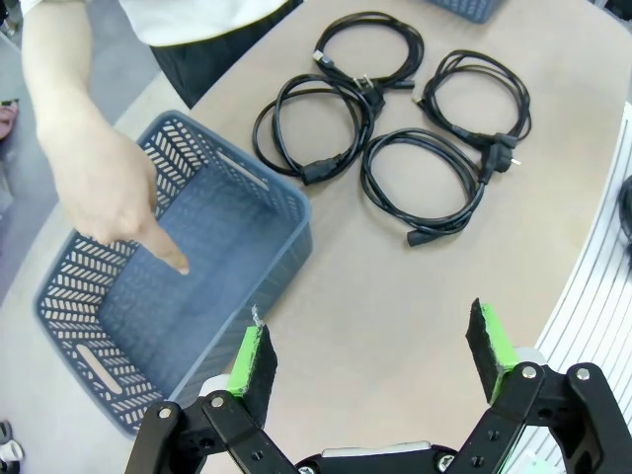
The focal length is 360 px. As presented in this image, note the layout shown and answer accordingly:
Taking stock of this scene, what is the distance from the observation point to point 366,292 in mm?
424

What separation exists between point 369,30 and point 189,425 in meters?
0.606

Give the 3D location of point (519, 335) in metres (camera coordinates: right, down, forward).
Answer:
(0.254, 0.116, 0.390)

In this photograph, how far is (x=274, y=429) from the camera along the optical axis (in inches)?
15.57

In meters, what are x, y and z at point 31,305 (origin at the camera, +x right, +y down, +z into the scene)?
(-1.540, 0.338, 1.472)

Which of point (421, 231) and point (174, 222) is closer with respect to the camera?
point (421, 231)

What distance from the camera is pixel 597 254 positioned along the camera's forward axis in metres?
0.526

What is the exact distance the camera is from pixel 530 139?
17.62 inches

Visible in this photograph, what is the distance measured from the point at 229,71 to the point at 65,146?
1.183ft

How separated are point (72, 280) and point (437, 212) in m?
0.478

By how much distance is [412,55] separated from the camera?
489mm

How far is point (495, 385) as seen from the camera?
100 millimetres

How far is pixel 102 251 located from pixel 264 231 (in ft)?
0.711

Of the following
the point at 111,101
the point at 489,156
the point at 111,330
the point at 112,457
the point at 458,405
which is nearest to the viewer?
the point at 458,405

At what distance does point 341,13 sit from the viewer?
53.9cm

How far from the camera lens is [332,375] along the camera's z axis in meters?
0.405

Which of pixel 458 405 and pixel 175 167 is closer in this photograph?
pixel 458 405

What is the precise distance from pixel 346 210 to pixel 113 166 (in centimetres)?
28.3

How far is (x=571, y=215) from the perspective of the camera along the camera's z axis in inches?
16.36

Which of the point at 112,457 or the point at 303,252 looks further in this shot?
the point at 112,457

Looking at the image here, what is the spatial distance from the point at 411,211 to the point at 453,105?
184 mm

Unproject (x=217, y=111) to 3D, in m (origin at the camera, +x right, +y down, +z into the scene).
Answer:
(-0.152, -0.202, 0.511)

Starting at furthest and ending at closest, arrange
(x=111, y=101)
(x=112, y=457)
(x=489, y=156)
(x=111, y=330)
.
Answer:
(x=111, y=101), (x=112, y=457), (x=111, y=330), (x=489, y=156)
